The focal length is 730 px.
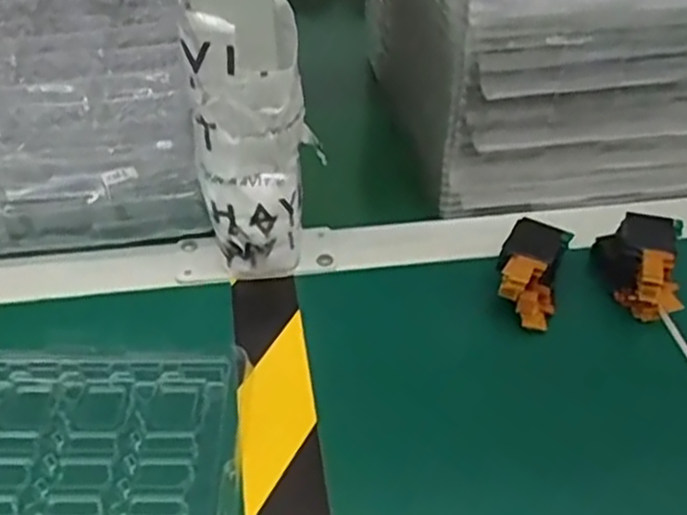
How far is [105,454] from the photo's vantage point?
35.2cm

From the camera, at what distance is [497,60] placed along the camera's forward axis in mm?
435

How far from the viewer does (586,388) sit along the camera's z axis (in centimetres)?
47.8

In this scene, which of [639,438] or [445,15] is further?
[639,438]

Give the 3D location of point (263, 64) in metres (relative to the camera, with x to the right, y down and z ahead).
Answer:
(-0.039, -0.095, 0.360)

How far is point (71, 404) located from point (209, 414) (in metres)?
0.073

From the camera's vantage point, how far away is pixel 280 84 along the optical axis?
0.367m

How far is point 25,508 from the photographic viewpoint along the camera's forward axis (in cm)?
33.2

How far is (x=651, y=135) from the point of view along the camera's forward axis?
482 mm

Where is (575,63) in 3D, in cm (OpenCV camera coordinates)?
(14.0, -11.7, 43.9)

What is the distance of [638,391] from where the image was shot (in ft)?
1.489

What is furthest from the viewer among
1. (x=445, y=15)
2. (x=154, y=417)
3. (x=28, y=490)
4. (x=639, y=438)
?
(x=639, y=438)

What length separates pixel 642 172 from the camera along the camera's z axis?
49.5 cm

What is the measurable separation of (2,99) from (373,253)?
0.258 metres

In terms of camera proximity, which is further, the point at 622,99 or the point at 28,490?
the point at 622,99

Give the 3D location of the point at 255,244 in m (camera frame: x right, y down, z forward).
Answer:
(-0.052, -0.007, 0.428)

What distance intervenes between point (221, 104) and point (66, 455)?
188 millimetres

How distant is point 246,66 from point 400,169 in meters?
0.240

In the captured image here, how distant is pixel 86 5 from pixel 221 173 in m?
0.278

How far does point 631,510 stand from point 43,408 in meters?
0.401

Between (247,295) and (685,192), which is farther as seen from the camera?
(685,192)

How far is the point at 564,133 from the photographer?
18.62 inches

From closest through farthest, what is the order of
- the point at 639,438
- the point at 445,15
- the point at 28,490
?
the point at 28,490, the point at 445,15, the point at 639,438
